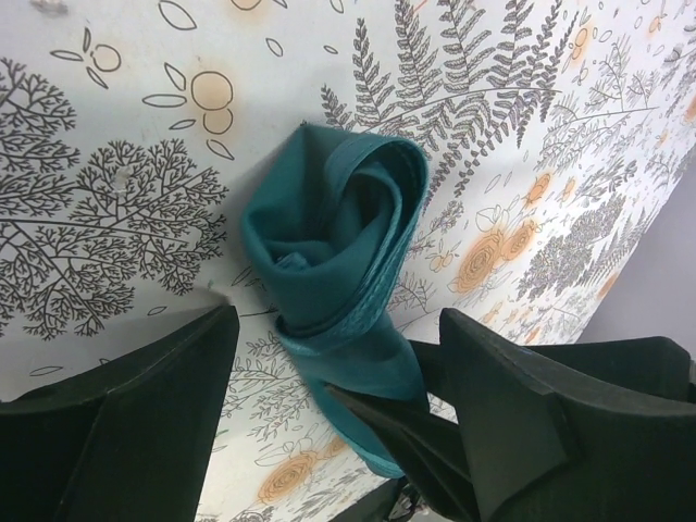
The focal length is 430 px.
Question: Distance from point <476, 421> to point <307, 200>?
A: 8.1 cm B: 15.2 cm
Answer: A

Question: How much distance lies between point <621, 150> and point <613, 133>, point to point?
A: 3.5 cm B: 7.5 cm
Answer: A

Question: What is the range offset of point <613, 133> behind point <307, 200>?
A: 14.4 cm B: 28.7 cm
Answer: A

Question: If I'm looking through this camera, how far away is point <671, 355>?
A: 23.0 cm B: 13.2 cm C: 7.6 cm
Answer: B

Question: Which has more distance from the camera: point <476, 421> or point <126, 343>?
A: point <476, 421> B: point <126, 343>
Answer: B

